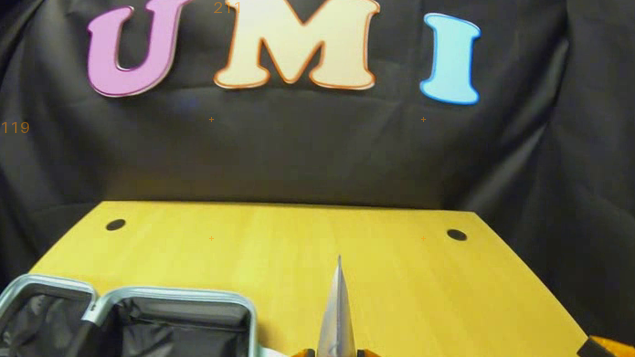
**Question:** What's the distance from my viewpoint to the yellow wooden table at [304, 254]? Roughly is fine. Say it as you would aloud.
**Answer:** twenty inches

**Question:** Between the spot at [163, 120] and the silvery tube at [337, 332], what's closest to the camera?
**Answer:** the silvery tube at [337, 332]

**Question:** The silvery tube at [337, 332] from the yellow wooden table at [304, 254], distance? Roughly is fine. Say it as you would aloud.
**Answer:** seventeen inches

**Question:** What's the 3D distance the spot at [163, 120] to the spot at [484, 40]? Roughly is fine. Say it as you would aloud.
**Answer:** thirty-one inches

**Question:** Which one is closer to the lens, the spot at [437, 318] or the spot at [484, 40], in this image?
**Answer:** the spot at [437, 318]

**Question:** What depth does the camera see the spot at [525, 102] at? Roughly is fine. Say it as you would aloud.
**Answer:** twenty-four inches

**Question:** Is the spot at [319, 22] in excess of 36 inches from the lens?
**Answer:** no

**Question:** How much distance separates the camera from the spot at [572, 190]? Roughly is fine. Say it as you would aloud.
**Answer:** twenty-three inches

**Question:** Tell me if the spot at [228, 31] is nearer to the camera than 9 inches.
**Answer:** no

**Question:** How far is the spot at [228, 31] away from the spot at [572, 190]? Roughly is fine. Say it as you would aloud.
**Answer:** thirty-eight inches

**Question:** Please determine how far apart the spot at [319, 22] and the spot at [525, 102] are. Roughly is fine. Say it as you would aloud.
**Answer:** twenty-two inches

